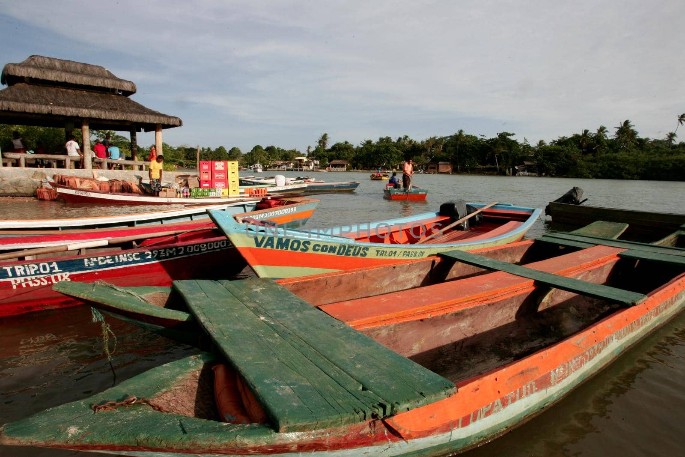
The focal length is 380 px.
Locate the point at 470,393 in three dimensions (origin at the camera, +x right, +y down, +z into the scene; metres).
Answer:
(0.79, 1.02, 2.34)

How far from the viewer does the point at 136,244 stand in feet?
23.2

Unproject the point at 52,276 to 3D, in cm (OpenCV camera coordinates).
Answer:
(-398, 66, 521)

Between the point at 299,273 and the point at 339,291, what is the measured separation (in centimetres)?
66

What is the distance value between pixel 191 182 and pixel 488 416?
13.9 meters

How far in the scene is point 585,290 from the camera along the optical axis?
3.91 metres

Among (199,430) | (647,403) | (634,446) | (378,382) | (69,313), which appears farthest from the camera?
(69,313)

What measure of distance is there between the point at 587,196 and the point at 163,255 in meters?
30.0

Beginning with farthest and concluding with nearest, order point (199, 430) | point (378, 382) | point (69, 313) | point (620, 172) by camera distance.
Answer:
point (620, 172) → point (69, 313) → point (378, 382) → point (199, 430)

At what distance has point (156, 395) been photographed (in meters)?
2.13

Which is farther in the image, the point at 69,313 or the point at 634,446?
the point at 69,313

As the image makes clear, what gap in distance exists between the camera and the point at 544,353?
9.31 ft

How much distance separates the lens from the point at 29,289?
5113mm

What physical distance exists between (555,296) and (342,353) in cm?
370

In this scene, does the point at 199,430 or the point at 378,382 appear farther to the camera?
the point at 378,382

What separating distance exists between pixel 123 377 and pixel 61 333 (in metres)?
1.64

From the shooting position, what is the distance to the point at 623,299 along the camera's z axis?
12.5ft

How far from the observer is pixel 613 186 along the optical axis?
38562 mm

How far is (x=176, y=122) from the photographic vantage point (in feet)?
53.0

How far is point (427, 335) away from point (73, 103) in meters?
16.7

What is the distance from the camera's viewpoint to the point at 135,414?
75.7 inches

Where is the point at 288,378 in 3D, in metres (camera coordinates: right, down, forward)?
(-0.31, 0.86, 2.18)
